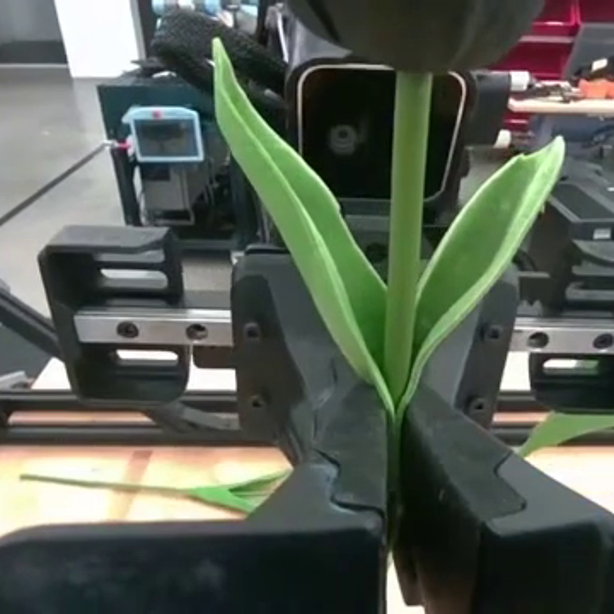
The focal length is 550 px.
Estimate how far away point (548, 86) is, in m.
2.881
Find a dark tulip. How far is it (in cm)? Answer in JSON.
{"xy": [417, 34], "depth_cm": 7.5}
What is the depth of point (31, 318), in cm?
52.4
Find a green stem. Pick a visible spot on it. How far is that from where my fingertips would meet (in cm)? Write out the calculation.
Where the fingertips would meet: at (394, 403), depth ≈ 10.9 cm
Green stem: at (413, 82), depth ≈ 8.2 cm
Ahead = object depth - fingertip depth = 8.2 - 10.9 = -2.7 cm
Right of the fingertips ≈ 0.0 cm
Down from the fingertips ≈ -5.2 cm
Distance = √(ahead² + right² + down²) = √((-2.7)² + 0.0² + (-5.2)²) = 5.9 cm
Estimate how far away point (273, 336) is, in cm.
14.0
